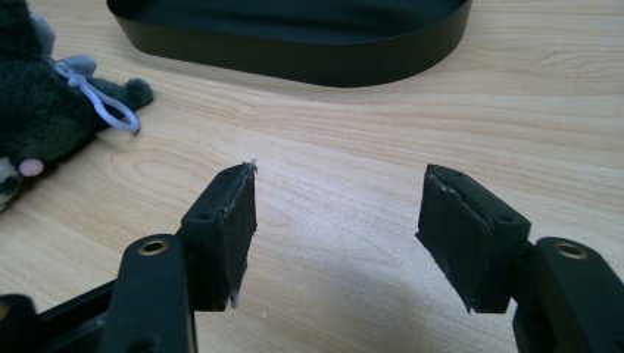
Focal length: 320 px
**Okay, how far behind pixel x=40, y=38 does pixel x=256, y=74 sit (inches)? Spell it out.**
Two inches.

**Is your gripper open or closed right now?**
Your gripper is open, with a wide gap between its fingers.

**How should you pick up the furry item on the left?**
Squeeze gently around its soft body

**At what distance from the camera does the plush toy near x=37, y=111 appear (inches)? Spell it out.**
Six inches.

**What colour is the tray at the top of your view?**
Black

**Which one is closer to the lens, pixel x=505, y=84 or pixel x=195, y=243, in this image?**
Pixel x=195, y=243.

